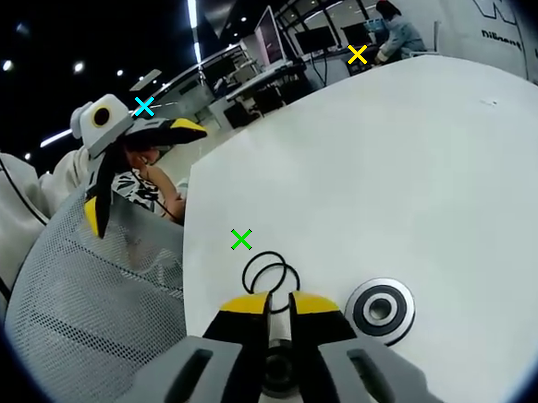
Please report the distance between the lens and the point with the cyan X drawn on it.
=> 410.9 cm
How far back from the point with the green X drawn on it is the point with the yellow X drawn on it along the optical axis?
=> 116.5 cm
